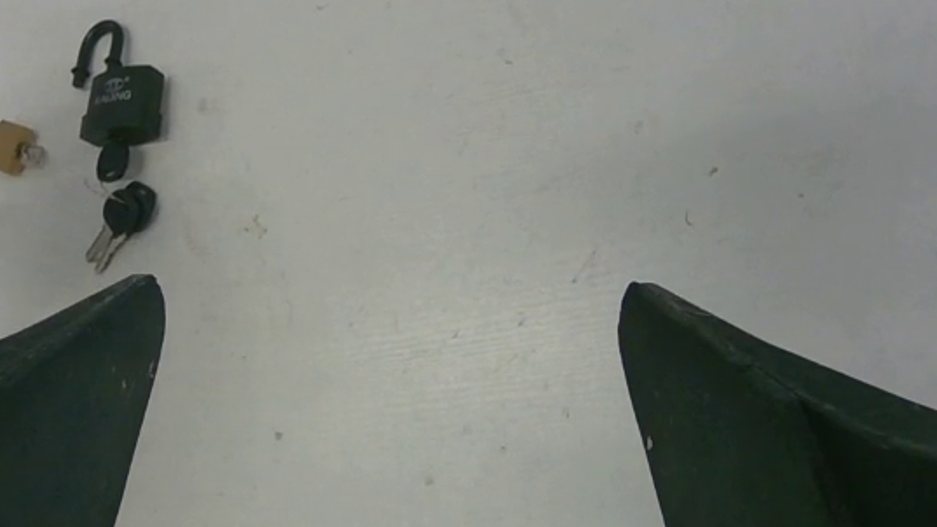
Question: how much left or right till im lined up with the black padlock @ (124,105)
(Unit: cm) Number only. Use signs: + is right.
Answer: -18.4

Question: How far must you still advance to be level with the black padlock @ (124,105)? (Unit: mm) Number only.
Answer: 293

